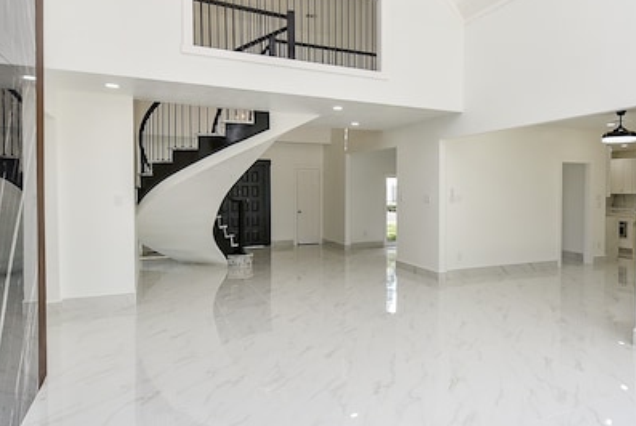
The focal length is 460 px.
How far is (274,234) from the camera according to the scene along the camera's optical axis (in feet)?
40.2

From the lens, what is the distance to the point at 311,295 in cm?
673

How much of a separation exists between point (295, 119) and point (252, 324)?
3159 mm

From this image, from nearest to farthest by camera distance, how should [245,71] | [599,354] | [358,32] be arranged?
[599,354], [245,71], [358,32]

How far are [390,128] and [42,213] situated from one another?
6536 millimetres

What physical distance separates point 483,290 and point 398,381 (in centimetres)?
356

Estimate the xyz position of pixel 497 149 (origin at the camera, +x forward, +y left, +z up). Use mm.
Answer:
(7857, -3220, 1134)

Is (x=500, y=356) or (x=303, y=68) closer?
(x=500, y=356)

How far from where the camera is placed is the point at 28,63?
3.47 metres

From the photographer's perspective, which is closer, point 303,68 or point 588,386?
point 588,386

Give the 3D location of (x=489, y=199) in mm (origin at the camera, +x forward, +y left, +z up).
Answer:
(7856, -3058, 246)

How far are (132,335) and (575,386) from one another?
4265 mm

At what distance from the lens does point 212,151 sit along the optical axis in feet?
22.5

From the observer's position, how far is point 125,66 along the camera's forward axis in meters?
5.06

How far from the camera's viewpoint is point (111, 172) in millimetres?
6223

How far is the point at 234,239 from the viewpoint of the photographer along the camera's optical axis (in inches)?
422

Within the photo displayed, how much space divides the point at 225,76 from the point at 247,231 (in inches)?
271

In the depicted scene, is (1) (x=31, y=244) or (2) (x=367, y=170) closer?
(1) (x=31, y=244)

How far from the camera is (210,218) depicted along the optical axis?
814 cm

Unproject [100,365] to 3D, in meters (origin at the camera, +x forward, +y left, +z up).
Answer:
(4.34, 1.82, -1.30)

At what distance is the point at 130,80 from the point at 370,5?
6384 mm

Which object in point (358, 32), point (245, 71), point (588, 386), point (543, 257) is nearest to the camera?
point (588, 386)

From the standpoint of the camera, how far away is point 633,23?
403 cm
